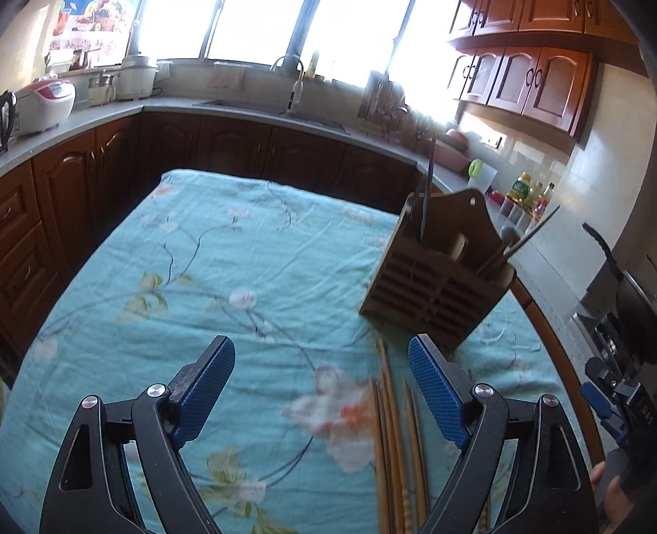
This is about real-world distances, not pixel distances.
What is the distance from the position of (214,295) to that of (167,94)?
5.965 feet

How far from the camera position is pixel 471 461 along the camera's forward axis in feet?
0.144

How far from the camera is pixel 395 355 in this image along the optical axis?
0.916 ft

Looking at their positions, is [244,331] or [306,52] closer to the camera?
[244,331]

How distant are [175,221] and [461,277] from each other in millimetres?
391

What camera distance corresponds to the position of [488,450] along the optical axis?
0.149 ft

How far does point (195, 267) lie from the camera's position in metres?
0.288

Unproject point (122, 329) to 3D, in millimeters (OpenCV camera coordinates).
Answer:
(-197, 60, 190)

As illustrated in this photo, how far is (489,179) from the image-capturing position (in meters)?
1.091

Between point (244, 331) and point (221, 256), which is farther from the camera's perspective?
point (221, 256)

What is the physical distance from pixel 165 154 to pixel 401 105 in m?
1.346

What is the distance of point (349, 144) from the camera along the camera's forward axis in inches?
44.07

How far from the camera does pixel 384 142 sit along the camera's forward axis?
131.3 cm

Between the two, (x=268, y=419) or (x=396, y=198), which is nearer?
(x=268, y=419)

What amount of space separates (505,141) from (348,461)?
1.724m

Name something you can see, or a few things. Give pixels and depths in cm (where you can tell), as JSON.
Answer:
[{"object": "slatted wooden utensil holder", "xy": [434, 290], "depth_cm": 27.0}, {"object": "teal floral tablecloth", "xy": [230, 269], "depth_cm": 30.6}, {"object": "pan", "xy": [629, 312]}, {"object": "rice cooker", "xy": [43, 103]}]

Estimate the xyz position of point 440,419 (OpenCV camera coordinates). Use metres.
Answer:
(0.041, 0.054, 0.076)

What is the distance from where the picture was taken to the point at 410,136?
1.447 metres
